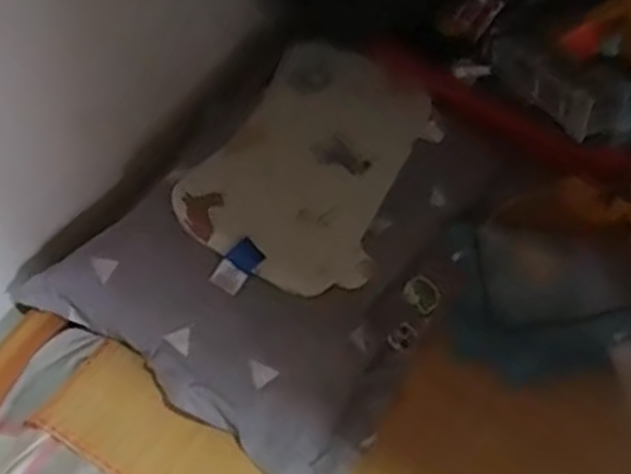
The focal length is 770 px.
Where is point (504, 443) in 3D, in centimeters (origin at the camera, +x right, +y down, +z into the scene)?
(24.2, 26.4, 98.3)

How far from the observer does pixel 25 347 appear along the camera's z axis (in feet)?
3.231

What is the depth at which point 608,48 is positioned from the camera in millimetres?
1167

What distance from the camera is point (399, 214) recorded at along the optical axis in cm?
110.0

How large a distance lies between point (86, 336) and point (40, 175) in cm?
22.4

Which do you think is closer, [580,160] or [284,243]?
[284,243]

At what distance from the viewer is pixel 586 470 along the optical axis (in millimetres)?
970

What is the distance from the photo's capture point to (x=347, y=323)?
100.2cm

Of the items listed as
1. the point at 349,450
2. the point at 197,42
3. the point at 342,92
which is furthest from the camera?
the point at 342,92

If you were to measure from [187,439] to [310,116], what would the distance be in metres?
0.477

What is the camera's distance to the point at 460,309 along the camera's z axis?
3.502 ft

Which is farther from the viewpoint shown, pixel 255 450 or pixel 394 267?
pixel 394 267

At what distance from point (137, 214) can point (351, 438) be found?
0.396 meters

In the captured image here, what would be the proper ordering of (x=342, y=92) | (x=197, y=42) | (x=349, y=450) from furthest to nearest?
(x=342, y=92) → (x=197, y=42) → (x=349, y=450)

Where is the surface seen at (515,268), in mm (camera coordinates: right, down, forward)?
(285, 45, 1100)

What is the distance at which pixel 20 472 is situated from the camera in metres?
0.911

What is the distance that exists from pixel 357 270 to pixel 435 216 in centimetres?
15.9

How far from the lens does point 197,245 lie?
976 mm

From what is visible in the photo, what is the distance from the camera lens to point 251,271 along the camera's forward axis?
0.987 metres

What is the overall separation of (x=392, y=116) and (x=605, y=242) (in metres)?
0.362

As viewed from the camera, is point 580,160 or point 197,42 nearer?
point 197,42

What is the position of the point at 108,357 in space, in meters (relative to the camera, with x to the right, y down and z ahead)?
(-0.271, 0.157, 1.002)

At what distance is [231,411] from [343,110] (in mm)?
468
